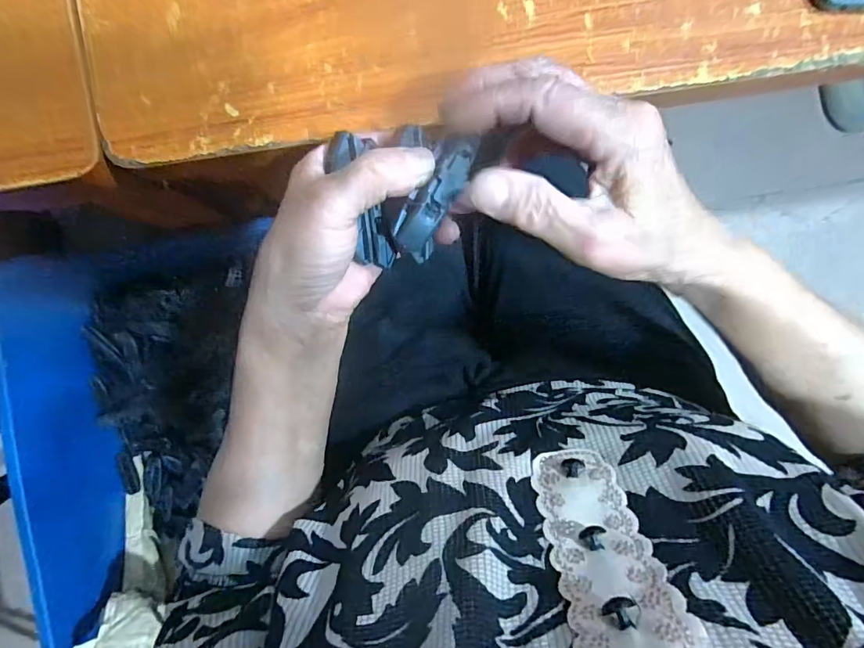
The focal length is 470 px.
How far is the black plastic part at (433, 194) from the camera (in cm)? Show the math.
Opposite edges: (445, 135), (427, 257)
True span: about 6.2 cm
Span in pixels = sqrt((445 - 427)^2 + (257 - 135)^2) = 123 px
Depth = focal length * true span / span in pixels = 470 * 6.2 / 123 = 23.7 cm
